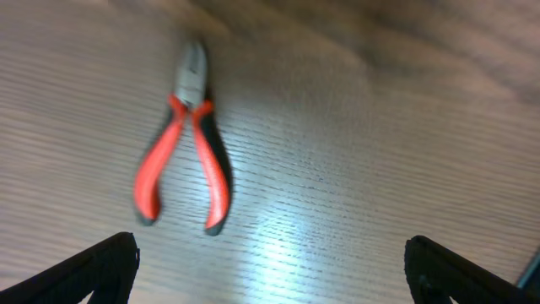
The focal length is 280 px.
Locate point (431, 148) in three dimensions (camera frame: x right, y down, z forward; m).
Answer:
(0.094, -0.002, 0.161)

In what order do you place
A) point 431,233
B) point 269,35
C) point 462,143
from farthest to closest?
point 431,233
point 462,143
point 269,35

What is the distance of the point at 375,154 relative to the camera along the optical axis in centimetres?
16.2

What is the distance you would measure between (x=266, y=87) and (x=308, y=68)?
0.080ft

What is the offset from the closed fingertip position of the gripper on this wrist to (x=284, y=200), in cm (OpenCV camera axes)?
(0.9, -0.4, 7.7)

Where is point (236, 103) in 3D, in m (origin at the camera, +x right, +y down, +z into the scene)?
(-0.020, -0.027, 0.152)

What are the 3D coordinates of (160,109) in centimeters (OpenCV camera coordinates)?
(-6.2, -2.4, 15.3)

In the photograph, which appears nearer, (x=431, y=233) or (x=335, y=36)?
(x=335, y=36)

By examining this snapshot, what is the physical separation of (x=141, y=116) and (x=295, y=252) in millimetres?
129

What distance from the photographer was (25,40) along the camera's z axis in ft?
0.462

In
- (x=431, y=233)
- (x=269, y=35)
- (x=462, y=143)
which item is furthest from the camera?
(x=431, y=233)

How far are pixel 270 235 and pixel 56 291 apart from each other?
130mm

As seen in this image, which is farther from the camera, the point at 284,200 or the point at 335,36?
the point at 284,200

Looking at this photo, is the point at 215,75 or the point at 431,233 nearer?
the point at 215,75

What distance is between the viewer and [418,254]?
0.285ft

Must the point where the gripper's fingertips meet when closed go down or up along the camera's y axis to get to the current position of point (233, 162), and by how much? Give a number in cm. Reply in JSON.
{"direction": "up", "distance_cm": 2.8}

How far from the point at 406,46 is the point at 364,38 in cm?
2.2

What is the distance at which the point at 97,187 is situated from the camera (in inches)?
6.63

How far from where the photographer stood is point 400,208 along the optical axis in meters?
0.174

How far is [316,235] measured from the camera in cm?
18.0

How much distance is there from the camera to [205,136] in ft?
0.486

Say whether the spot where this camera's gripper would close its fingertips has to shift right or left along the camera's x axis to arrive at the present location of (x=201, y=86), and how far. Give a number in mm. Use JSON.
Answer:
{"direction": "left", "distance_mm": 36}

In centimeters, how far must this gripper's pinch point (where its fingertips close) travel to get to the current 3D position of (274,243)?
9.1

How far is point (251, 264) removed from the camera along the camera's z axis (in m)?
0.188

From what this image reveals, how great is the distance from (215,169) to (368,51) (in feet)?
0.338

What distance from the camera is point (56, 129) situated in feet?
0.512

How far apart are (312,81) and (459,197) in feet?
0.394
